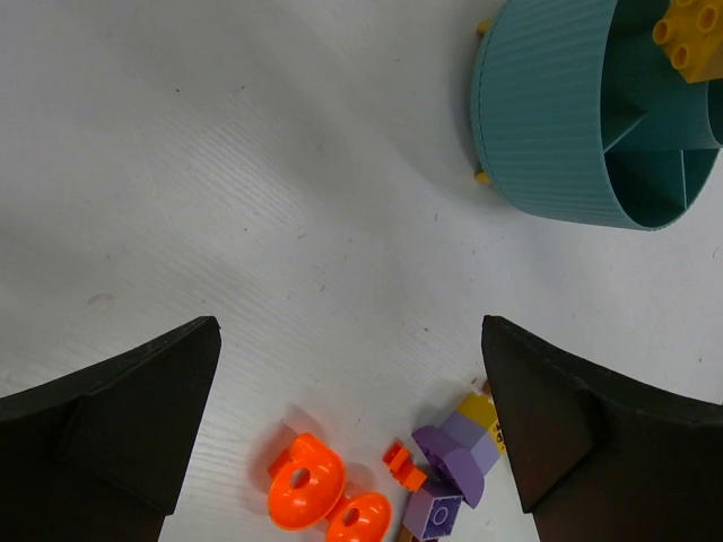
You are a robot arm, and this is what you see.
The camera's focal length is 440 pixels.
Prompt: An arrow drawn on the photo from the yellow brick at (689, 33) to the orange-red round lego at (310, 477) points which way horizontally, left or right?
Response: Left

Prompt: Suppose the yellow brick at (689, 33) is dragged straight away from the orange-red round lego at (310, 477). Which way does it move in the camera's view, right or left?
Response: Right

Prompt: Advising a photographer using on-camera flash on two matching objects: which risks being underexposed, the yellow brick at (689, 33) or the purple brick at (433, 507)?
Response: The purple brick

